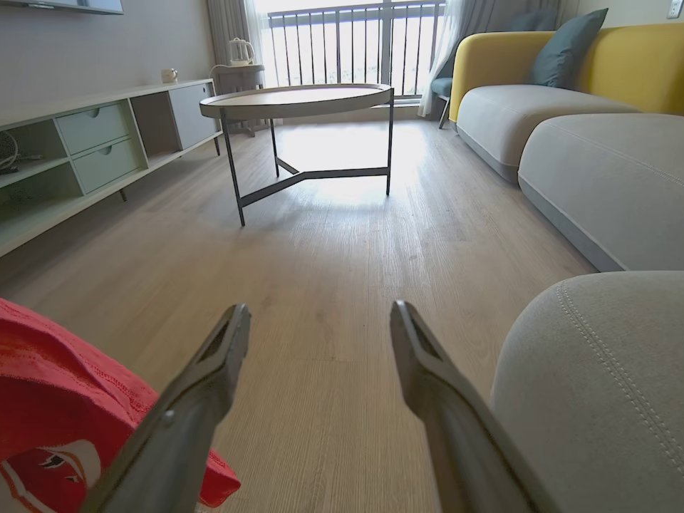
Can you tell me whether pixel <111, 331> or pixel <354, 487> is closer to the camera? pixel <354, 487>
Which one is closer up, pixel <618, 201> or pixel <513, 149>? pixel <618, 201>
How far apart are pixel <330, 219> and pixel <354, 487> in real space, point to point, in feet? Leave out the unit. 3.4
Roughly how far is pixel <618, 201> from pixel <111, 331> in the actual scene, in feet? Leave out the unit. 4.4
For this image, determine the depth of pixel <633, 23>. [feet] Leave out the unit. 6.7
